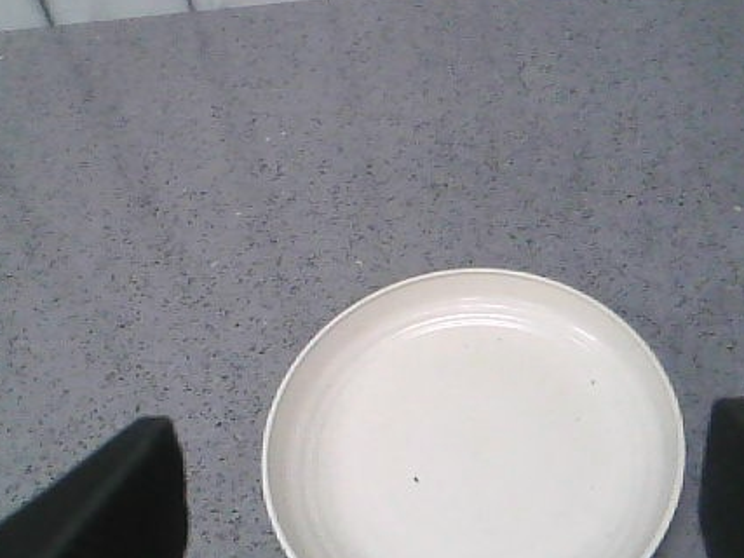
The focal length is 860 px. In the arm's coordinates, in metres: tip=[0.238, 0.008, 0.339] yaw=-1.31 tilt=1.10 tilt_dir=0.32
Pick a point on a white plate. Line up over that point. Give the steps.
White plate: pixel (474, 449)
Going straight down, the gripper lands: below the picture
Offset right in the picture ≈ -0.008 m
Offset up in the picture ≈ 0.144 m
Picture right, in the arm's axes = (cos(yaw), sin(yaw)) = (cos(-1.31), sin(-1.31)) = (0.258, -0.966)
Picture up, in the arm's axes = (-sin(yaw), cos(yaw)) = (0.966, 0.258)
Move = offset right × picture right + offset up × picture up = -0.008 × (0.258, -0.966) + 0.144 × (0.966, 0.258) = (0.137, 0.045) m
Target = tip + move = (0.238, 0.008) + (0.137, 0.045) = (0.375, 0.053) m
Distance to move = √(0.137² + 0.045²) = 0.144 m
Lined up before the move (within 0.02 m)? 0.144 ≥ 0.02, so no
